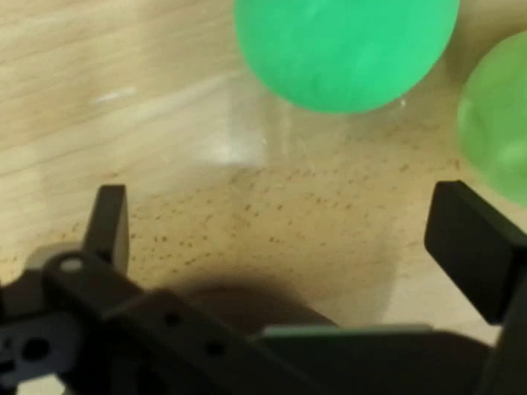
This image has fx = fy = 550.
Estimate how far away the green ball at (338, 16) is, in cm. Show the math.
Physical span ≈ 5.7 cm
Endpoints: (235, 16), (456, 16)
Span in pixels = 456 - 235 = 221 px
Distance = focal length · physical span / span in pixels = 550 · 5.7 / 221 = 14.2 cm
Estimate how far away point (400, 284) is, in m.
0.26
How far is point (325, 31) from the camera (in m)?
0.14
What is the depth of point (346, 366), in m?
0.09
